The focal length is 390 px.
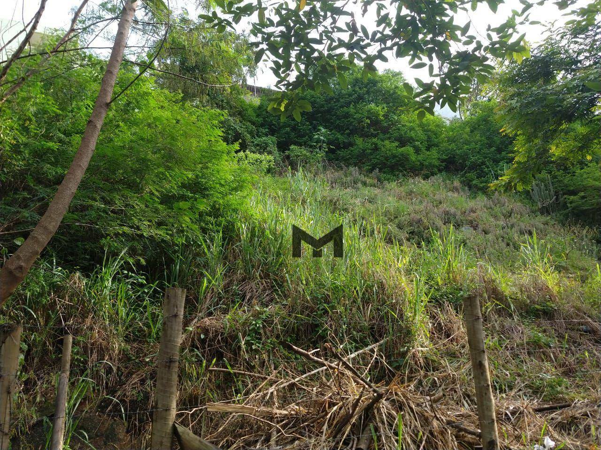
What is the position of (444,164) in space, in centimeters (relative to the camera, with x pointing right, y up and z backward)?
(447, 188, -1214)

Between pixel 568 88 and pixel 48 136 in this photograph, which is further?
pixel 568 88

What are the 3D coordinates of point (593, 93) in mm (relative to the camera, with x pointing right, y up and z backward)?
(4368, 1958, -5855)

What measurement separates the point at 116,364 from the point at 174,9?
328 cm

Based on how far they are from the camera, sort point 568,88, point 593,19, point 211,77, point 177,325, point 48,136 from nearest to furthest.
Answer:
point 177,325
point 48,136
point 593,19
point 568,88
point 211,77

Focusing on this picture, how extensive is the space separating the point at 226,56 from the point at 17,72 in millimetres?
7530

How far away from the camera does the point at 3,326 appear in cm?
189

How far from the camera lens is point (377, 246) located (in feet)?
16.0

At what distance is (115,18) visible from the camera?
2.38m

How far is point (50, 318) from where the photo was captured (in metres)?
3.25

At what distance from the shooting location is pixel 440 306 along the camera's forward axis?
4387mm

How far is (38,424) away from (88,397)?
1.12ft

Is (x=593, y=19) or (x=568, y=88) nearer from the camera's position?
(x=593, y=19)

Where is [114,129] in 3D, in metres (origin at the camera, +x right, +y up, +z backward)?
(-1.69, 0.88, -3.58)

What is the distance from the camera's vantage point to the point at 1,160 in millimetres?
2918

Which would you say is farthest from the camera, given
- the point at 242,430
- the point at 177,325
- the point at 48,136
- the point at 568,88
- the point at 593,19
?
the point at 568,88

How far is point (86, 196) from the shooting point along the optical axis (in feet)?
10.8

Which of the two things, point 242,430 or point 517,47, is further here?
point 242,430

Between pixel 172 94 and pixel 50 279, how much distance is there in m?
2.98

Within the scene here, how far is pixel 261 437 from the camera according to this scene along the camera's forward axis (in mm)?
2445

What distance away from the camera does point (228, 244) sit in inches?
189

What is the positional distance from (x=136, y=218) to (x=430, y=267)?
345 cm

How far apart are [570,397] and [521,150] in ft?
18.6
